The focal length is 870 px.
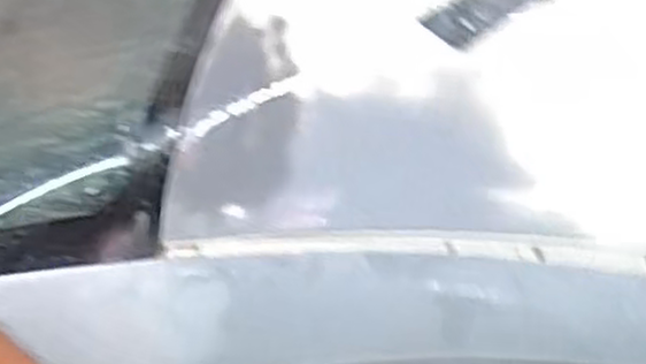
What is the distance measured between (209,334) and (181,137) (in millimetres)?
217

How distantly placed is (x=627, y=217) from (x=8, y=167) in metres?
0.65

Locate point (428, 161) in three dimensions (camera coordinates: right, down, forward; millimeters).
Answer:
(94, -18, 769)

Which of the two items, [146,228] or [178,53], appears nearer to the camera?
[146,228]

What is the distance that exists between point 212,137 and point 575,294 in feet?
1.28

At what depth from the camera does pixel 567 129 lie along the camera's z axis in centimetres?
74.8

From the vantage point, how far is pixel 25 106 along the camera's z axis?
3.431 ft

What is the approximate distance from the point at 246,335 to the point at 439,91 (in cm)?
28.7

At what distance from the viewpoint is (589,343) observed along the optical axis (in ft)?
2.14

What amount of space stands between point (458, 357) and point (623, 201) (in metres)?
0.19

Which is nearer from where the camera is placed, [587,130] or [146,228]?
[587,130]

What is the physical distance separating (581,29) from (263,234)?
0.35 meters

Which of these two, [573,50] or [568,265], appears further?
[573,50]

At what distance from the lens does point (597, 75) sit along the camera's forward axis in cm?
77.2

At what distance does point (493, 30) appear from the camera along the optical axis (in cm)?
82.6

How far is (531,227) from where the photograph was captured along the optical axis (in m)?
0.70

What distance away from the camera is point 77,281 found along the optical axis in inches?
31.88

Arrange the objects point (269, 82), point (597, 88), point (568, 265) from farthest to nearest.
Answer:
point (269, 82)
point (597, 88)
point (568, 265)

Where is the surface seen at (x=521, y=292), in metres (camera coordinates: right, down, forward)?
(0.158, 0.087, 0.679)

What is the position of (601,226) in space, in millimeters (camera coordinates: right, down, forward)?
(225, 36, 687)

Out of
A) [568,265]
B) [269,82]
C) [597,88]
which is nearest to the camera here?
[568,265]

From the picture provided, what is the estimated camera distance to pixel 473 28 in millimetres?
846

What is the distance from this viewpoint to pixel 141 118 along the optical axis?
0.94 metres
